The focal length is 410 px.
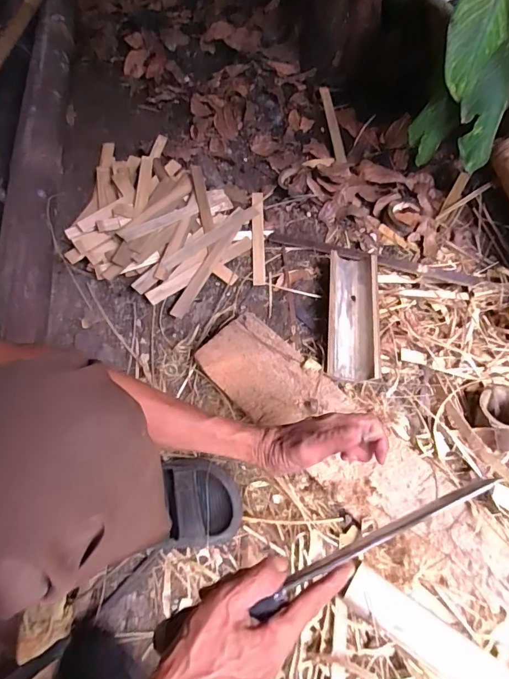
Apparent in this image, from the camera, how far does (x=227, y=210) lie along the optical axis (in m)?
0.817

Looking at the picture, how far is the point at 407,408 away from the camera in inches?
26.20

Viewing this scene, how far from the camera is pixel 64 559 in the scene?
211 millimetres

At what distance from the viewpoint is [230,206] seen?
823 mm

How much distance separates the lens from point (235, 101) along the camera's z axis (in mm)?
965

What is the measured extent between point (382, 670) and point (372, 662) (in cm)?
1.2

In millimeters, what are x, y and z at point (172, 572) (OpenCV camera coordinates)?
(-111, 306, 631)

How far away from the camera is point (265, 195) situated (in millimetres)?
845

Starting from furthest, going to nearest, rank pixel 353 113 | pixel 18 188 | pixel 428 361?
pixel 353 113 → pixel 18 188 → pixel 428 361

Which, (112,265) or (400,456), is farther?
(112,265)

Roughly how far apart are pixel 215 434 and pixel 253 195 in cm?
57.6

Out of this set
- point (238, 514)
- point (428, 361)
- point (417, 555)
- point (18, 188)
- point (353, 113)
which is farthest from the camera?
point (353, 113)

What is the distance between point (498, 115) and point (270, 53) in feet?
2.440

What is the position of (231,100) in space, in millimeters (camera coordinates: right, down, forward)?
(-60, -616, 965)

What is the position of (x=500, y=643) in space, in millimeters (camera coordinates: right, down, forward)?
(274, 327, 521)

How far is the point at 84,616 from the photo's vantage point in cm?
62.8

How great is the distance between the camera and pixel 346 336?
0.700m

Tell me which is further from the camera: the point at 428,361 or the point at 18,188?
the point at 18,188

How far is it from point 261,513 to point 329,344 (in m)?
0.259

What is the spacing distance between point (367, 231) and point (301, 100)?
0.424 meters

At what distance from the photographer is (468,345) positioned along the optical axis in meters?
0.683

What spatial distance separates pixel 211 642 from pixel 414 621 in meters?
0.303

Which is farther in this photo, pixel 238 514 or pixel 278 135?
pixel 278 135
